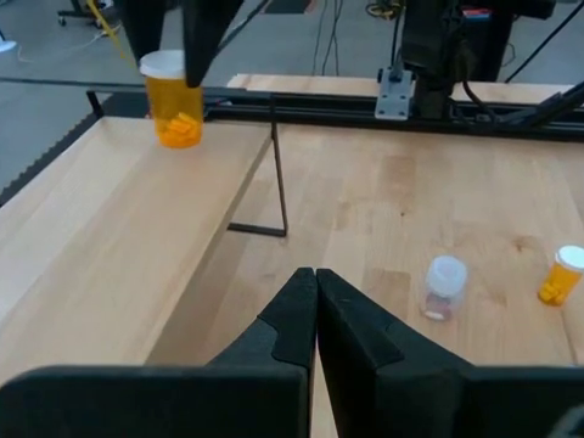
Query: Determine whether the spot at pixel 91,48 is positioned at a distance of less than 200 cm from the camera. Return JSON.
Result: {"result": false}
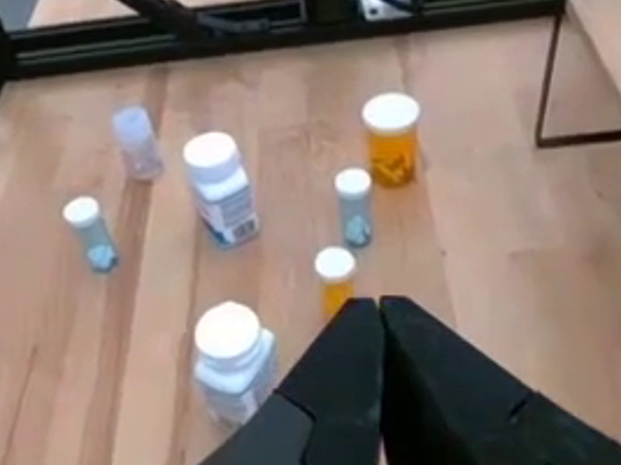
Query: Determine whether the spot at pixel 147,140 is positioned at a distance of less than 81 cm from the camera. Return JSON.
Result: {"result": true}
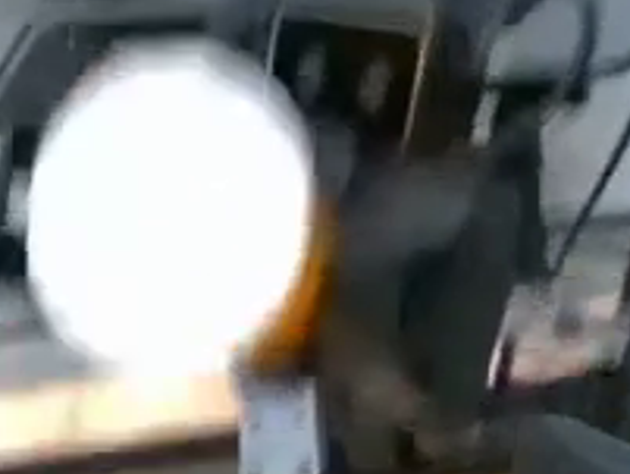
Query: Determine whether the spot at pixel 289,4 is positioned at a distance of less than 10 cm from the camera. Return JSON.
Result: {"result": false}
